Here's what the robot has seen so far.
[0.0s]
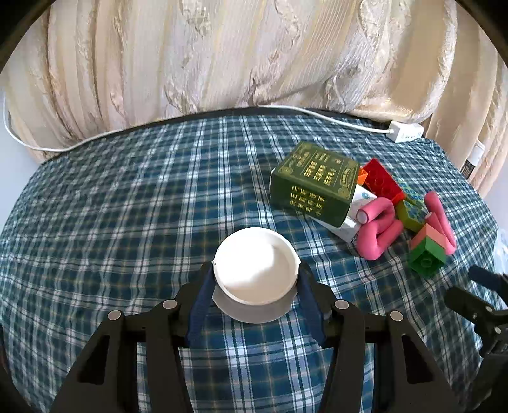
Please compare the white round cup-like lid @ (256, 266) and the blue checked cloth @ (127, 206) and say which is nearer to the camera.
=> white round cup-like lid
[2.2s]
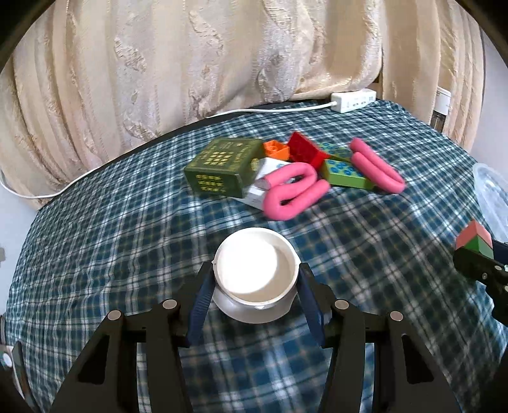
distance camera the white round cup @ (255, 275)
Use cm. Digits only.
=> 11.0
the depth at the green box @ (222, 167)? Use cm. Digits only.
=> 17.3
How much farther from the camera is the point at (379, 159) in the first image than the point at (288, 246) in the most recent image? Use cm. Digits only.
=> 15.6
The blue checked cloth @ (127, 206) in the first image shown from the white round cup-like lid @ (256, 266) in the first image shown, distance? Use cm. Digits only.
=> 16.9
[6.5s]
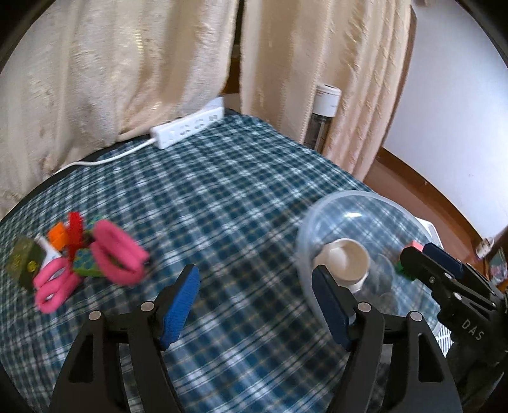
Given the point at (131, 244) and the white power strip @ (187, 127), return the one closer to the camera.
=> point at (131, 244)
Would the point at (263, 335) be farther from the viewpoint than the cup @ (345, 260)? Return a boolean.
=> false
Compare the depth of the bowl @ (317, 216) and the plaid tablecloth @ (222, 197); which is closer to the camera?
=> bowl
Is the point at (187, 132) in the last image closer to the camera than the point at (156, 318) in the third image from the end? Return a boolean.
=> false
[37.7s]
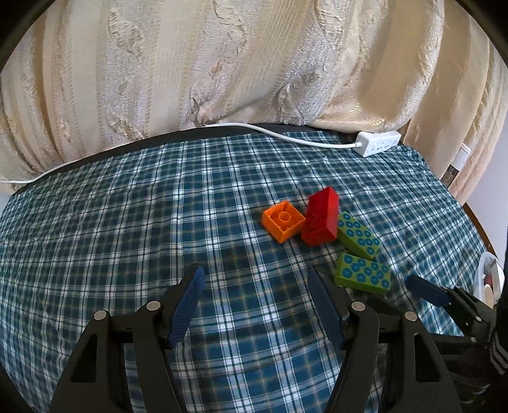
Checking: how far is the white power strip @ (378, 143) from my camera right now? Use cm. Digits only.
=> 32.5
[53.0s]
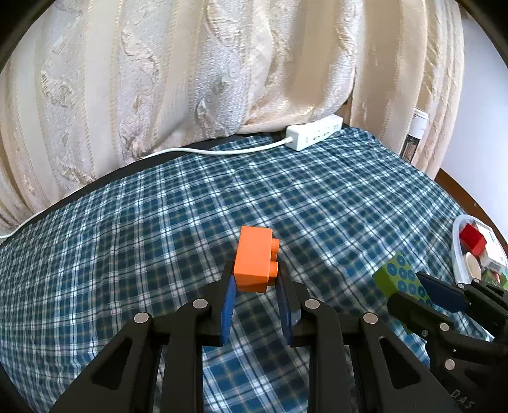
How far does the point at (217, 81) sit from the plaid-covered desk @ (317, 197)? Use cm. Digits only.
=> 23.4
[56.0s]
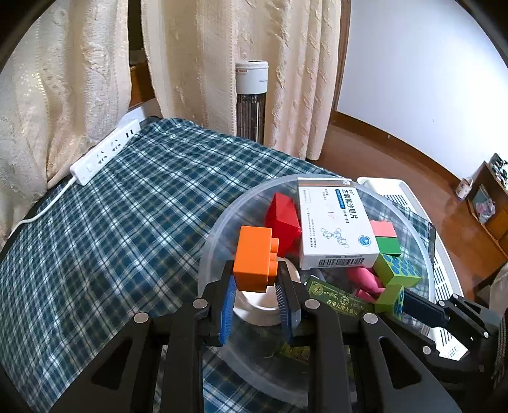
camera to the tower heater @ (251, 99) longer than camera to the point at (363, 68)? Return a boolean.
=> false
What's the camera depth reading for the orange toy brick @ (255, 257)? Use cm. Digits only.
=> 10.5
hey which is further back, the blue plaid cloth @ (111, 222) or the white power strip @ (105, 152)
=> white power strip
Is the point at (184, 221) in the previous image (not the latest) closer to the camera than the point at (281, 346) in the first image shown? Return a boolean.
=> false
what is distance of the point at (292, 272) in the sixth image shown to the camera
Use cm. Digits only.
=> 15.0
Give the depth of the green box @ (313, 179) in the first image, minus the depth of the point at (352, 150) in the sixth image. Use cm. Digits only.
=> -161.0
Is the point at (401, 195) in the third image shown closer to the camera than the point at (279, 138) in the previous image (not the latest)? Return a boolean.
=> false
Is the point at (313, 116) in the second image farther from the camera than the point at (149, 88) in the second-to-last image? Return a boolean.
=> true
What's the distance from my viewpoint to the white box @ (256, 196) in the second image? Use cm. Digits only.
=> 19.0
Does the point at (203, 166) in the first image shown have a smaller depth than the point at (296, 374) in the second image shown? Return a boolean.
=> false
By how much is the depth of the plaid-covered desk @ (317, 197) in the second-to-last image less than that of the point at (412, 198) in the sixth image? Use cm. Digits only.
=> 16.8
